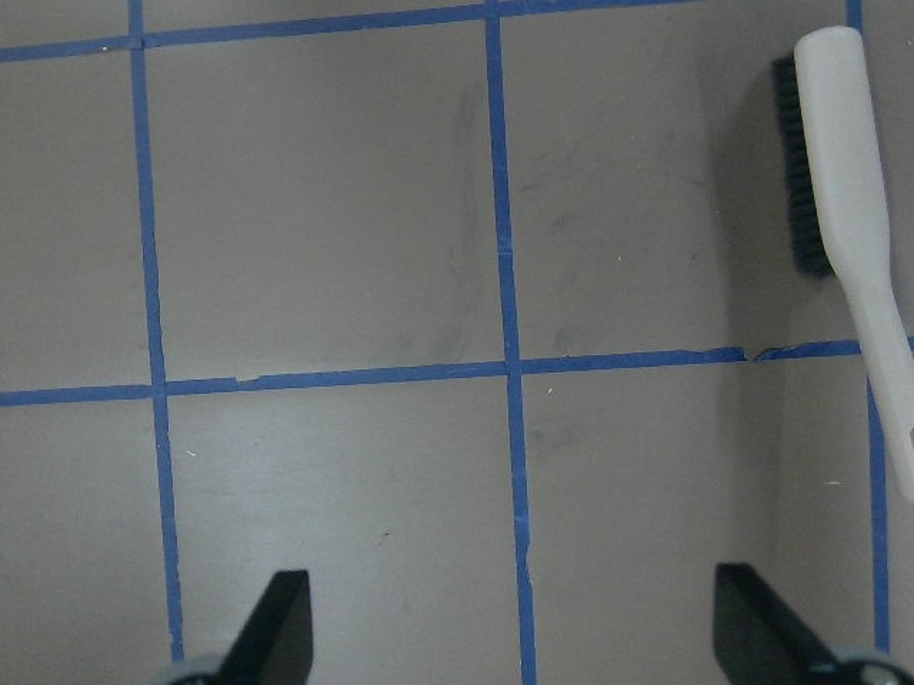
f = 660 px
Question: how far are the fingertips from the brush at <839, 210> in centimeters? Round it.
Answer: Close to 33 centimetres.

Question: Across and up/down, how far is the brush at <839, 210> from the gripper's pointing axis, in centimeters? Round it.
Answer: Move 21 centimetres to the right and 11 centimetres up.

